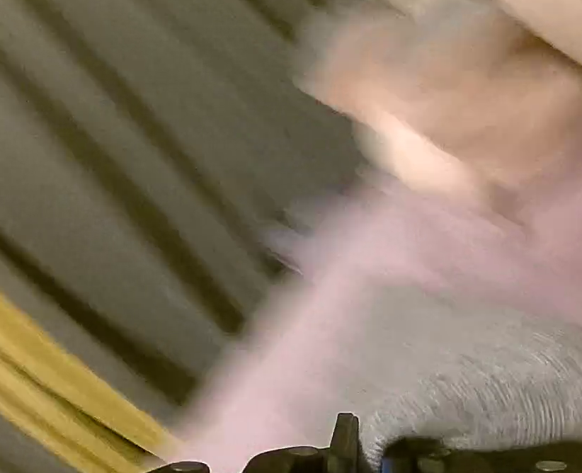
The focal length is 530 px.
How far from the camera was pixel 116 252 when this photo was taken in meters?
1.189

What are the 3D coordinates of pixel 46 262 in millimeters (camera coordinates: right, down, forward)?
(-575, 44, 1140)

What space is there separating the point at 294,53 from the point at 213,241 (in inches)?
19.61

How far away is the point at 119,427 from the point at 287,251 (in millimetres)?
618

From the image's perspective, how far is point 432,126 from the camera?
1.051 feet

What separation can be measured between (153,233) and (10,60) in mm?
554

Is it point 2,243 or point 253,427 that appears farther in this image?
point 2,243

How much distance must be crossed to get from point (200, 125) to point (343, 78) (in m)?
0.813

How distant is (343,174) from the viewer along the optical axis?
1.309m

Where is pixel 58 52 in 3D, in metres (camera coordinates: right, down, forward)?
(-0.547, -0.437, 1.091)

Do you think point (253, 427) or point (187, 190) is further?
point (187, 190)

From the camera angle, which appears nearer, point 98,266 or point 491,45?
point 491,45

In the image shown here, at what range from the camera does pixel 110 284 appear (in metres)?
1.191

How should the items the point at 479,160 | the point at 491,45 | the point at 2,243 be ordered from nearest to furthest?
the point at 491,45 < the point at 479,160 < the point at 2,243

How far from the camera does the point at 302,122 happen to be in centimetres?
128.1

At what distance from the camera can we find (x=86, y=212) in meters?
1.160

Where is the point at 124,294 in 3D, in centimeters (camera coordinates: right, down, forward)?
(-39.7, 12.7, 120.2)

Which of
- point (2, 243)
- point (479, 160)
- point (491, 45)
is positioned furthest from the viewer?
point (2, 243)

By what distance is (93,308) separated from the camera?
1.182 m

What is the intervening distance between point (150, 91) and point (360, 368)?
103.1 cm

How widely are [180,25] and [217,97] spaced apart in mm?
203

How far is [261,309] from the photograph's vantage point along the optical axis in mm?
1314

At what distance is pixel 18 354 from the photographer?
1.137 meters
